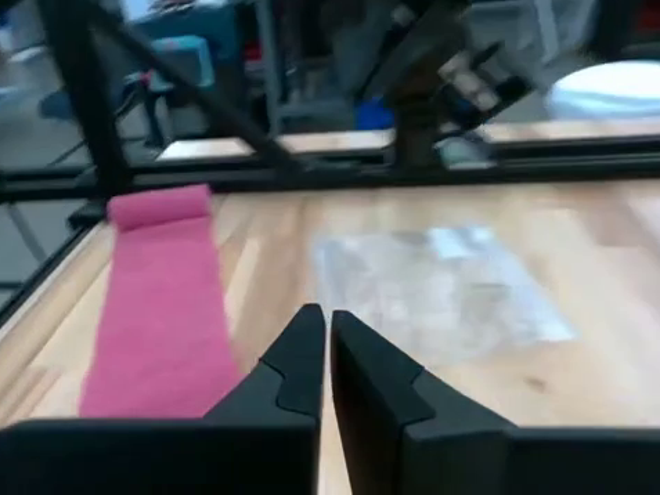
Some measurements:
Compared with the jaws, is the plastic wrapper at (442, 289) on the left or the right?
right
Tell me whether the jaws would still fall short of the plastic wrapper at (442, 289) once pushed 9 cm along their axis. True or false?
true
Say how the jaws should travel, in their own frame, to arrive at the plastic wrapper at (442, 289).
right by 10.9 cm, down by 9.6 cm, forward by 21.6 cm
